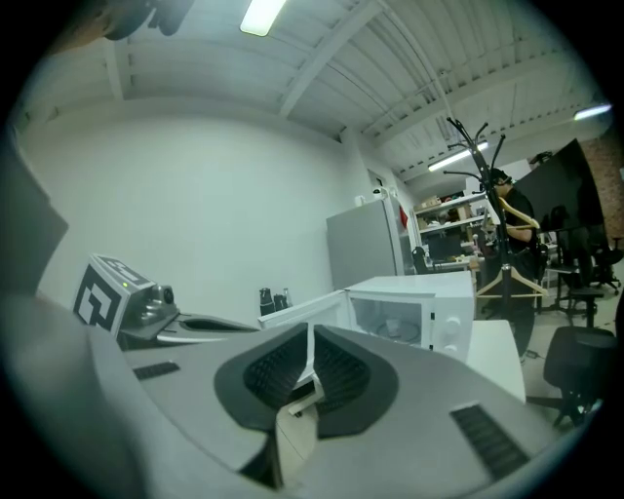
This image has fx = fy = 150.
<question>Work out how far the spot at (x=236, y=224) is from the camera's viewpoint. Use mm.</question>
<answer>Around 894 millimeters.</answer>
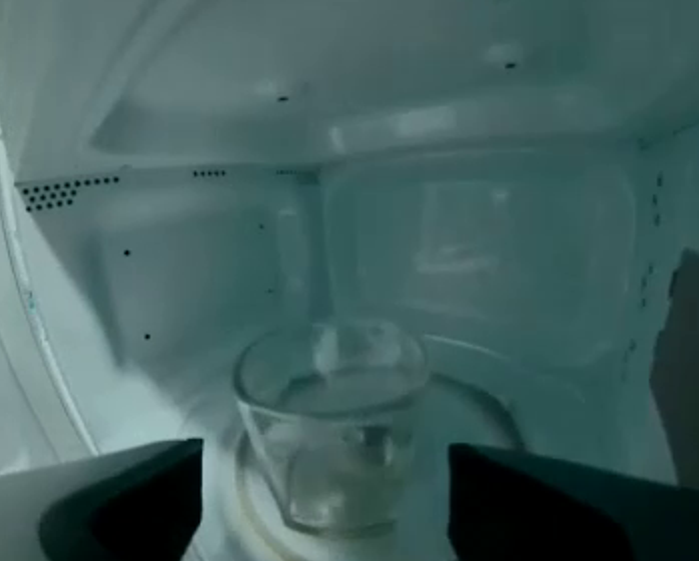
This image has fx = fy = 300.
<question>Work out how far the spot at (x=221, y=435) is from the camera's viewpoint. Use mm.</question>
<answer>Around 173 millimeters.</answer>
